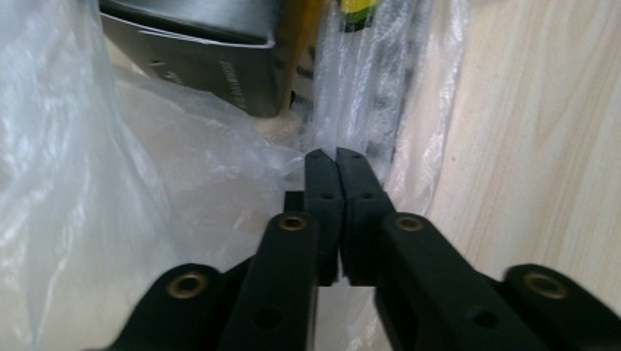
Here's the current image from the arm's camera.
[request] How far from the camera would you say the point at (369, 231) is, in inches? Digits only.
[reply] 3.2
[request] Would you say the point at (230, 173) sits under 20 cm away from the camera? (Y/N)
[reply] Y
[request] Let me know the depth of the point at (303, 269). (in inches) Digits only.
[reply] 2.4
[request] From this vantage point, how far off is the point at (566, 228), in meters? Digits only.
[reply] 0.128
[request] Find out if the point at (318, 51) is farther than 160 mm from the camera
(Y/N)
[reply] N
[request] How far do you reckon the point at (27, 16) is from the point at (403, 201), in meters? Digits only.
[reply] 0.149
